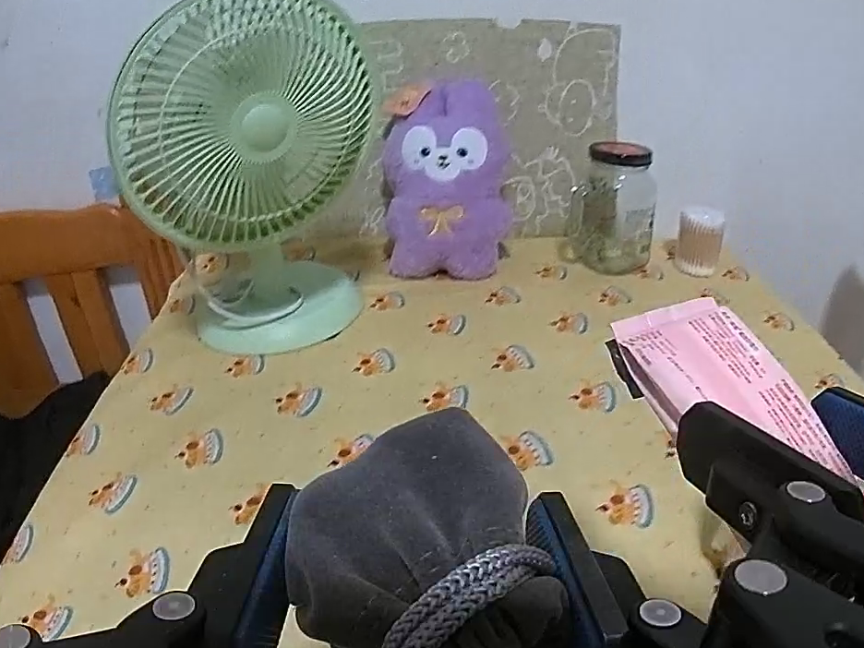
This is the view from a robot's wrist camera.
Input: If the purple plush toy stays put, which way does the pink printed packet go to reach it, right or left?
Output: left
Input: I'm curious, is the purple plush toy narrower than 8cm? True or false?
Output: false
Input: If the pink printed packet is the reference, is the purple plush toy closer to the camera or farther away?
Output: farther
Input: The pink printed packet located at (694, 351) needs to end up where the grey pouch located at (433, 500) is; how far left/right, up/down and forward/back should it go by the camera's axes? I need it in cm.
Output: 7.1 left, 2.6 down, 4.2 back
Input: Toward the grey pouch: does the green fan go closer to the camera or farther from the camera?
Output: closer
